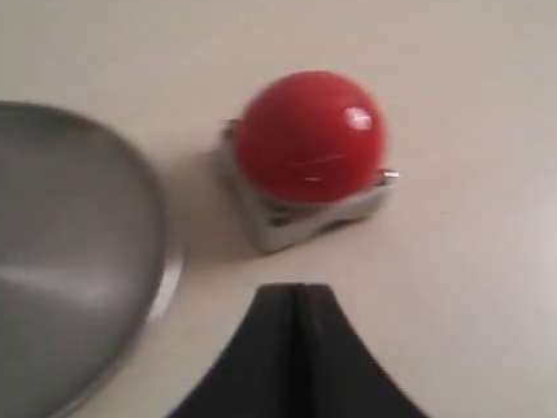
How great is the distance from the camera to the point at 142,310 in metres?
0.32

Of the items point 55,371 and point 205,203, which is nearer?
point 55,371

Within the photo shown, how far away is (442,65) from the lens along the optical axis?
1.601ft

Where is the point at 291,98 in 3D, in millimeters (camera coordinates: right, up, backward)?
(7, 60, -340)

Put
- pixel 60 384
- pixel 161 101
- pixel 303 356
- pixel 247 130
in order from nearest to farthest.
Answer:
pixel 303 356
pixel 60 384
pixel 247 130
pixel 161 101

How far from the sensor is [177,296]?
34.2cm

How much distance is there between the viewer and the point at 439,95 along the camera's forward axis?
0.47 metres

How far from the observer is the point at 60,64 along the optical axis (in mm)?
426

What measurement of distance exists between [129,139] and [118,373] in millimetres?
148

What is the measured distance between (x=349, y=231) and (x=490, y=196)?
0.10 metres

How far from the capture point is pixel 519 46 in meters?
0.52

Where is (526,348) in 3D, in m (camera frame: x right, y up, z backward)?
(0.135, -0.076, -0.355)

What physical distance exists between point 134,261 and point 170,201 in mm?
49

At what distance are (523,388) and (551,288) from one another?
0.07 m

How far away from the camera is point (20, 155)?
0.37 m

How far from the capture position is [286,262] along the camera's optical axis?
364 millimetres

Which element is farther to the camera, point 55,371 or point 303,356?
point 55,371

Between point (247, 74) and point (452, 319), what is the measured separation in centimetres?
21.6

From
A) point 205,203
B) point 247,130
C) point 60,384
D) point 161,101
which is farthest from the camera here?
point 161,101

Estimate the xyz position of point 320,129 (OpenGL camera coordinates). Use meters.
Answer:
(0.022, 0.042, -0.333)

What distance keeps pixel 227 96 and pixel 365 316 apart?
17.7 cm

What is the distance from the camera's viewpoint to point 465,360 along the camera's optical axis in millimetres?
346

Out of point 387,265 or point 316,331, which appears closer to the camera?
point 316,331
